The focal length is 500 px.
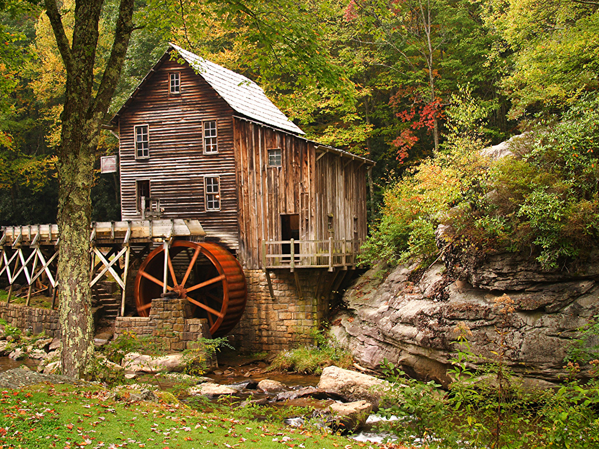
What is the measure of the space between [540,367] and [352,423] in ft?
11.2

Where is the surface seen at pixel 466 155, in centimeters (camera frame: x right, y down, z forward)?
(411, -170, 1228)

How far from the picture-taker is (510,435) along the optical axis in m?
4.49

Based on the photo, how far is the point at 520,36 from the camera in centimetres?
1586

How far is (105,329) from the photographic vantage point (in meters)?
16.8

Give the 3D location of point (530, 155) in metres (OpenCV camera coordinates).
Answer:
(4.70, -1.40, 10.15)

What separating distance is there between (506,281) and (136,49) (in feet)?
67.2

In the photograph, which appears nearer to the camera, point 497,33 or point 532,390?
point 532,390

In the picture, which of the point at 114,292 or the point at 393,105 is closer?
the point at 114,292

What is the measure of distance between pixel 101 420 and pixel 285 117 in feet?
47.8

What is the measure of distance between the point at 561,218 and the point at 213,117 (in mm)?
11078

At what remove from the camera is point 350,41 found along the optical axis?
24.1 metres

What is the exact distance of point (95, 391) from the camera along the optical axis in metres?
6.99

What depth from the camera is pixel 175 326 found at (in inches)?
548

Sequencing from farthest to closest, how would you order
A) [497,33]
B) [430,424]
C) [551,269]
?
[497,33]
[551,269]
[430,424]

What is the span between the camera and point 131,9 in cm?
846

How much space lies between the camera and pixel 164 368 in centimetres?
1176

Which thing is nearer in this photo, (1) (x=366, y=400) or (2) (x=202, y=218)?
(1) (x=366, y=400)

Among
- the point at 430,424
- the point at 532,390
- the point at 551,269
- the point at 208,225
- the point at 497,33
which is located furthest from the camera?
the point at 497,33

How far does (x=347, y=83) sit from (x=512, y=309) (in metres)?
6.76

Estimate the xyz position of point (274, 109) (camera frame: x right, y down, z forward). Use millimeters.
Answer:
(-949, -4401, 19108)

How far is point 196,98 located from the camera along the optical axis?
16.5 metres

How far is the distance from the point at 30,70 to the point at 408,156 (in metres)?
18.2
